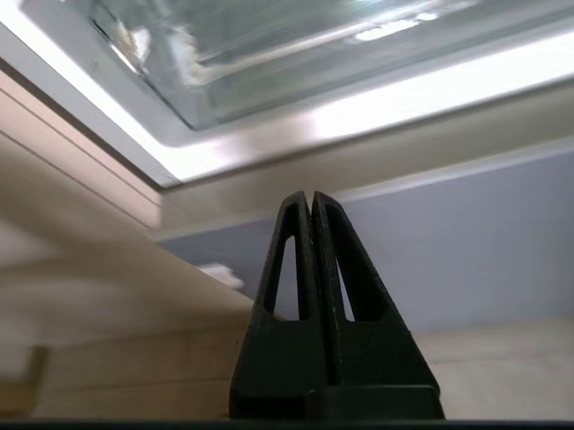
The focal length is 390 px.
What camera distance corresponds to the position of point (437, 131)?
389 mm

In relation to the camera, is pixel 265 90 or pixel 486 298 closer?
pixel 265 90

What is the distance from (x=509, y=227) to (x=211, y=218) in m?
0.364

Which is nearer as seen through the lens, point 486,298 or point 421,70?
point 421,70

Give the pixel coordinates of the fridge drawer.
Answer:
(252, 66)

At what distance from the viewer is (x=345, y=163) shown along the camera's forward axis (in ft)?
1.355

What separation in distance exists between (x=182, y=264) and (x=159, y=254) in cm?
5.7

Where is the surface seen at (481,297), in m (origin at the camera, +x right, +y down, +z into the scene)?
(0.384, 0.163, 0.766)

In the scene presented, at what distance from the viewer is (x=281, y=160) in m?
0.441

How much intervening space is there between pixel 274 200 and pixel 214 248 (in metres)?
0.112

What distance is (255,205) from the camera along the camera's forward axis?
427 mm

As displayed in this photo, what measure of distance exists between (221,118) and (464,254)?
1.298ft

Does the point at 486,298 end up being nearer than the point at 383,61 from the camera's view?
No

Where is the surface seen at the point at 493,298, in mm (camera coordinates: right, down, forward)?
(416, 169, 780)

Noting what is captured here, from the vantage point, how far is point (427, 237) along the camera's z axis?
1.628ft

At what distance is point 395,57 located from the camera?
36.5 cm

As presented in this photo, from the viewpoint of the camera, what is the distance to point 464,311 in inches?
34.02

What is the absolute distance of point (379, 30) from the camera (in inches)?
13.80
